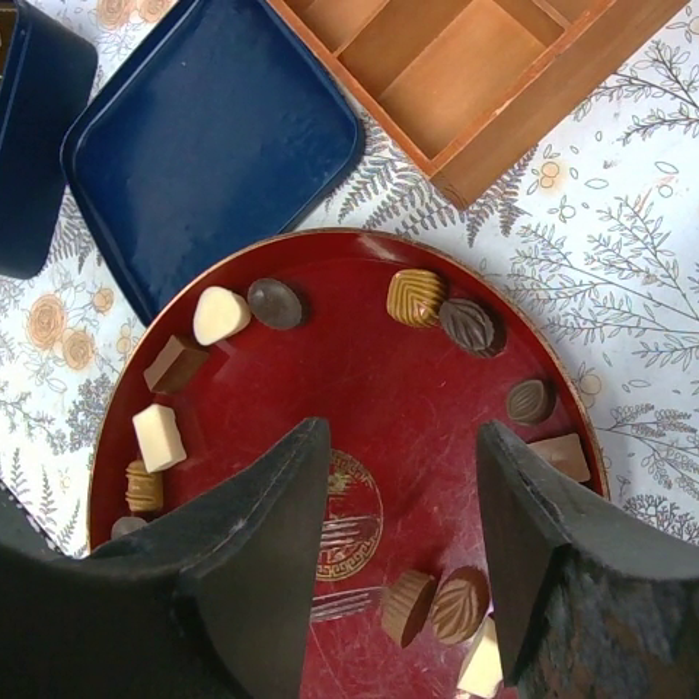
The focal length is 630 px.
how far sideways is the round brown chocolate at 529,399 from the tool tip right 0.058 m
Compute the distance along the gripper's forward axis from the finger tips to the round red plate at 366,372. 0.129 m
Where's the round red plate at 366,372 relative to the claw, left or right? left
Moving forward 0.2 m along where it's aimed, does the hand stay short of the round brown chocolate at 529,399? Write 1 for yes and 0 for no. 0
